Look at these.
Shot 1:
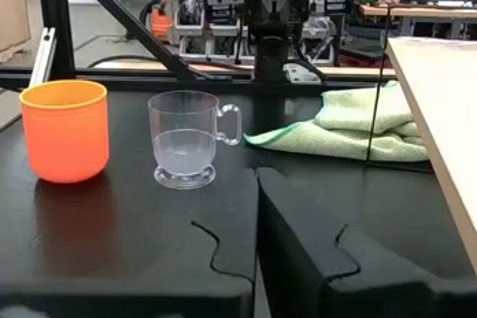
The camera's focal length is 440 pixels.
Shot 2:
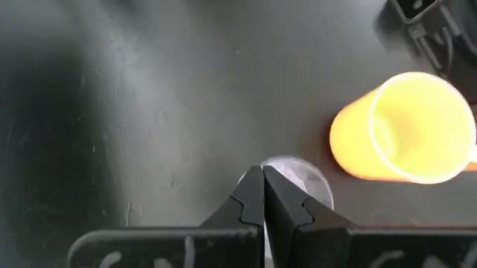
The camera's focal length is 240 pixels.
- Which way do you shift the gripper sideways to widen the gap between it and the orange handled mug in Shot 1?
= right
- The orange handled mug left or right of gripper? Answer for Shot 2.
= right
